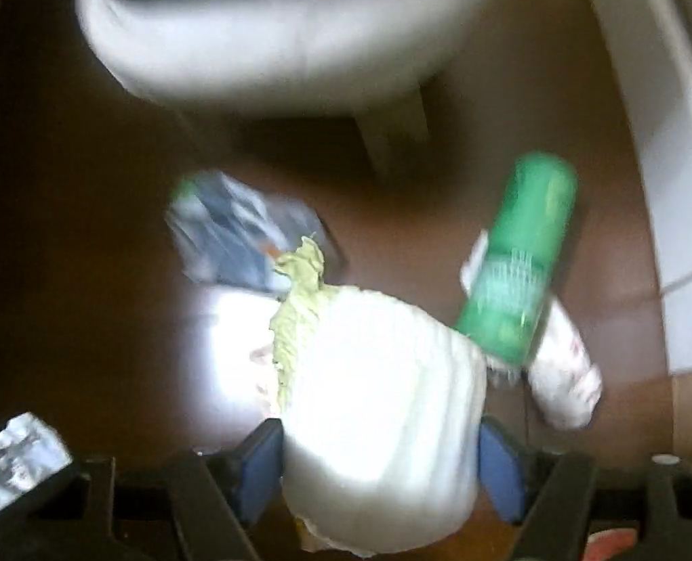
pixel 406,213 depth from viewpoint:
37 centimeters.
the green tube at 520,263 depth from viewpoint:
31 centimeters.
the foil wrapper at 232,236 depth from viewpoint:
35 centimeters.
